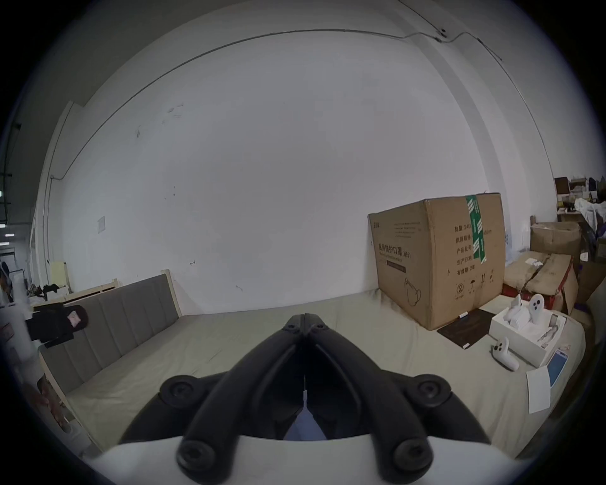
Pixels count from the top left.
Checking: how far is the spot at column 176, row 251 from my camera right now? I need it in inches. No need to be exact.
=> about 45 inches
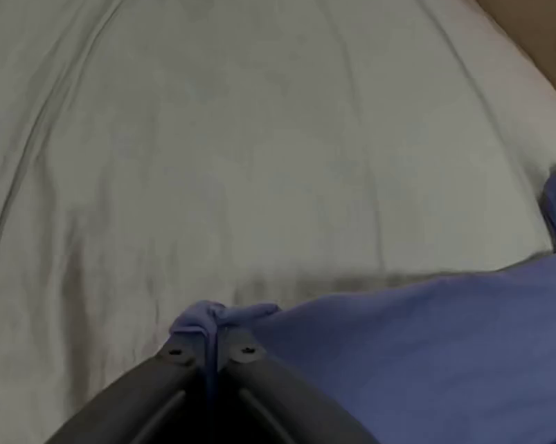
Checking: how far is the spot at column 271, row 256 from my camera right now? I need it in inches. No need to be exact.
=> about 10 inches
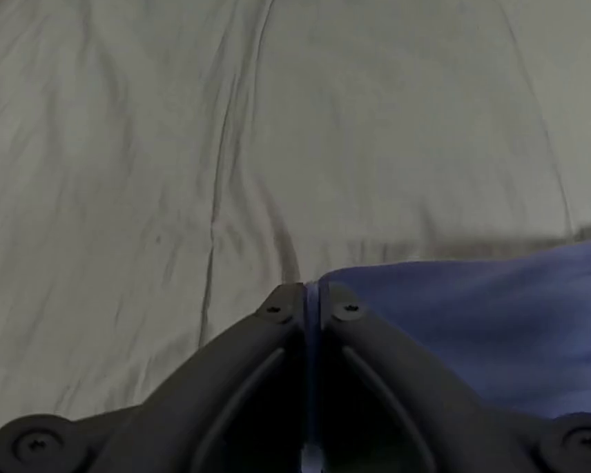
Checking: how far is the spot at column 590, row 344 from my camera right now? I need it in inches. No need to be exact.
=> about 8 inches
